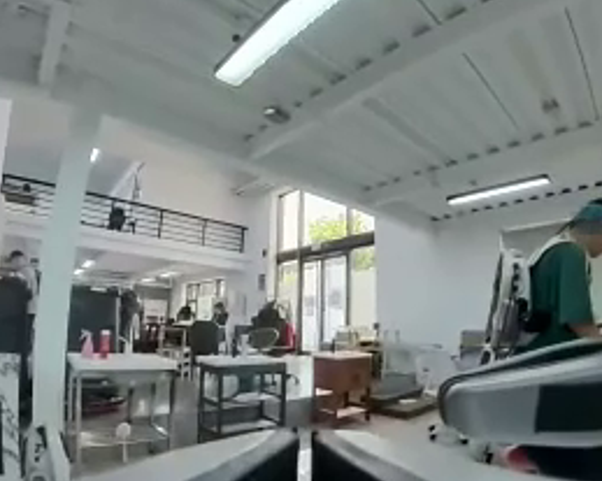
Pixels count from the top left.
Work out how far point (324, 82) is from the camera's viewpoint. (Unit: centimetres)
268.8 cm

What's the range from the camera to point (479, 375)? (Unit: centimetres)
15.2 cm

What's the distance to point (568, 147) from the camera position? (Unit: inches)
115.9 in

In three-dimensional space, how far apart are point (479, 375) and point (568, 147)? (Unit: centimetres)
390.6 cm

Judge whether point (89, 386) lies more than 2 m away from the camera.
yes

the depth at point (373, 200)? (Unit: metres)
4.682 m

